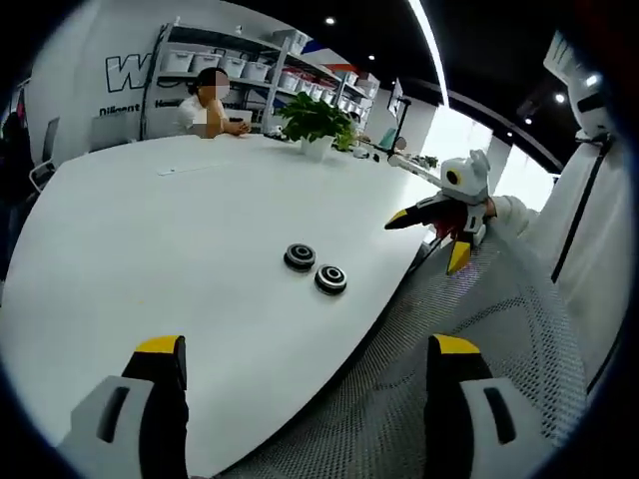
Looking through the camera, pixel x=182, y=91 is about 166.4 cm away.
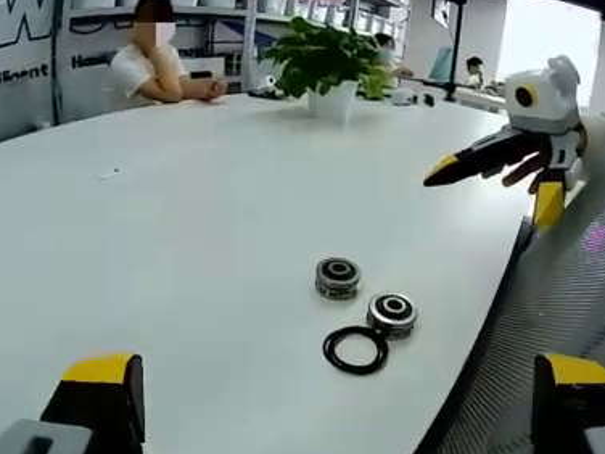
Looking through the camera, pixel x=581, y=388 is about 6.5 cm away.
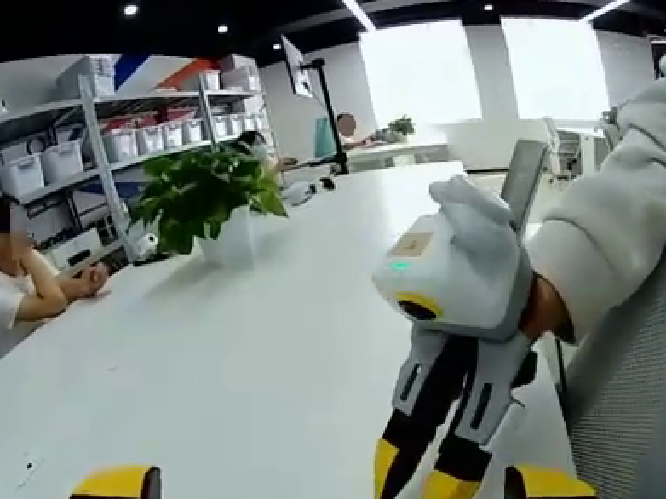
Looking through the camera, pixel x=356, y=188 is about 149.4 cm away.
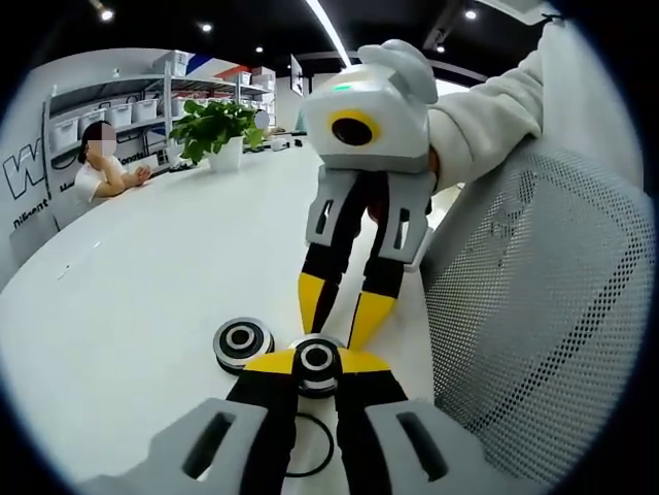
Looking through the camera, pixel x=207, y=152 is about 63.4 cm away.
